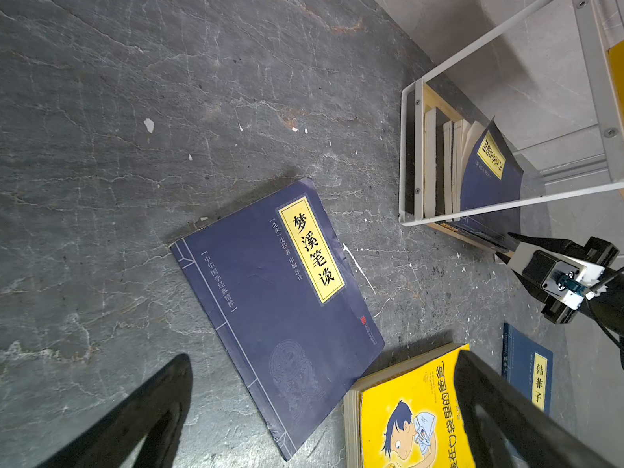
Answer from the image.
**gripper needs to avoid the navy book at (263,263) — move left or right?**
right

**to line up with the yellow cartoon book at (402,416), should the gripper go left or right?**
right

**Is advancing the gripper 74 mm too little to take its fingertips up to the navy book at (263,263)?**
yes

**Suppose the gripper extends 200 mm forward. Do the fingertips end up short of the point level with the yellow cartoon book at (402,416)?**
no

